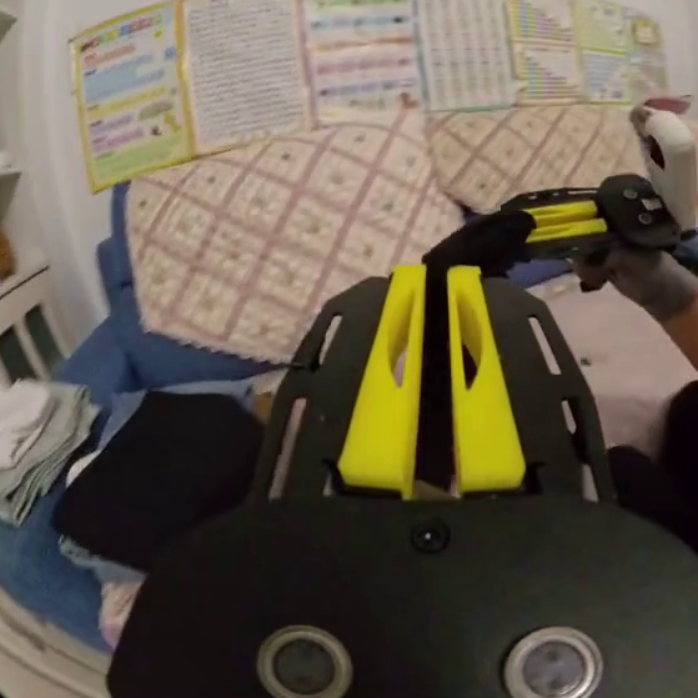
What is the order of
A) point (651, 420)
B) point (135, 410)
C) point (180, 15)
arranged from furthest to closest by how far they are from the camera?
point (180, 15) → point (135, 410) → point (651, 420)

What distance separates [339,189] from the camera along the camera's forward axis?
3.740 ft

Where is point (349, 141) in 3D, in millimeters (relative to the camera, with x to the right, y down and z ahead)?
(-28, -739, 1134)

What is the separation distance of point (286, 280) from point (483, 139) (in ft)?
3.19

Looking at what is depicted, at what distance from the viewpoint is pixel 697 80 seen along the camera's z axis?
57.61 inches

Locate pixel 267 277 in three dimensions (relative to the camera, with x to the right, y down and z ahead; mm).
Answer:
(-273, -225, 1153)

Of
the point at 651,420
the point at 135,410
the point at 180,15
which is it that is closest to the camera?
the point at 651,420

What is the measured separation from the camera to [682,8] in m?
1.10

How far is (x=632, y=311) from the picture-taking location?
3.313 ft

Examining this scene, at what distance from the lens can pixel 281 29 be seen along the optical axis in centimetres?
121.0

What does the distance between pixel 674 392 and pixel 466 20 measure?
2012mm

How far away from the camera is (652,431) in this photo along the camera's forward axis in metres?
0.64

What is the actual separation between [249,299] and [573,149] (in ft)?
4.99

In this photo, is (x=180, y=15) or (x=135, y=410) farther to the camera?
(x=180, y=15)

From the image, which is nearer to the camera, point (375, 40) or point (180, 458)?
point (180, 458)

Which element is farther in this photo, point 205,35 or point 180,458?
point 205,35

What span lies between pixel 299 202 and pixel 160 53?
3.746 feet

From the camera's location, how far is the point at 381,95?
142.9 centimetres

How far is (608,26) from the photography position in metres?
1.26

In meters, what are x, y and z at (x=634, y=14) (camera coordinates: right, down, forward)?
(2.078, -2.477, 1.196)

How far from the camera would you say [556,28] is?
1279 millimetres

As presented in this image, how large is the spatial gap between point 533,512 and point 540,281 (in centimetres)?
151.3

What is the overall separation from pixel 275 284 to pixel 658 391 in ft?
3.96
